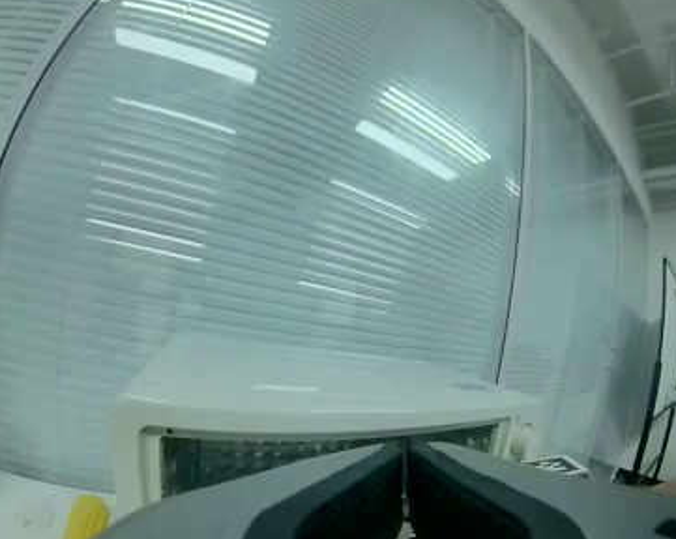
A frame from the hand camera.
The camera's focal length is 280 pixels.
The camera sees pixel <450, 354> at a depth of 22.9 in.
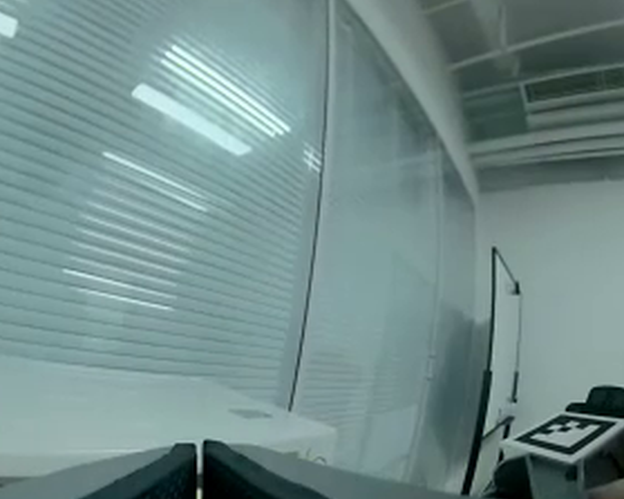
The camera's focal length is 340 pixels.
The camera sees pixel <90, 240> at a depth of 15.5 in.
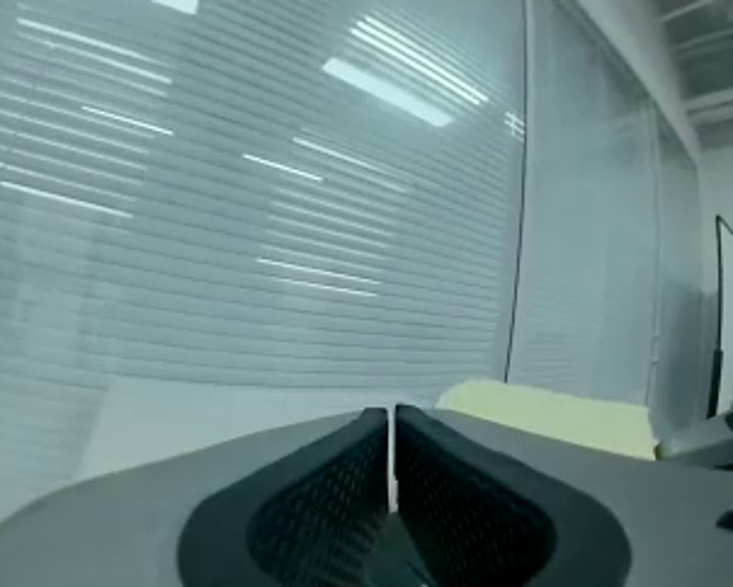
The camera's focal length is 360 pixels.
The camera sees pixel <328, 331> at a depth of 21.9 in.
